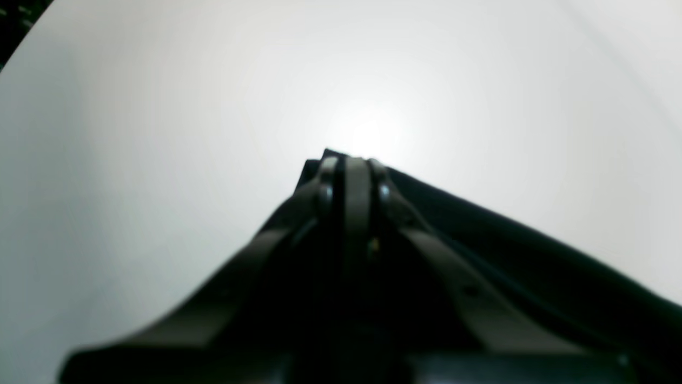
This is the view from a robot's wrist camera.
Of pixel 216,181 and pixel 593,127, the camera is farther from pixel 593,127.
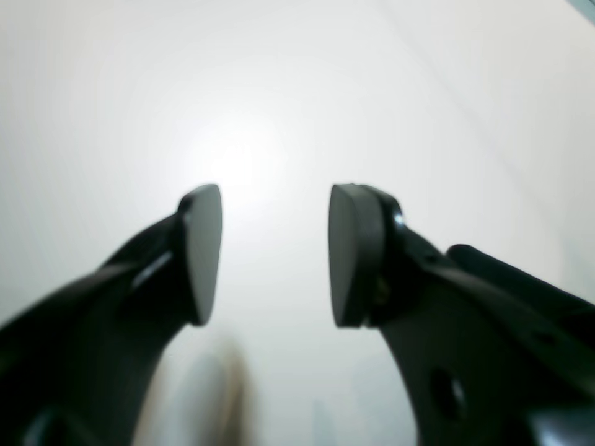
Of pixel 548,252 and pixel 512,27, the camera is farther from pixel 512,27.
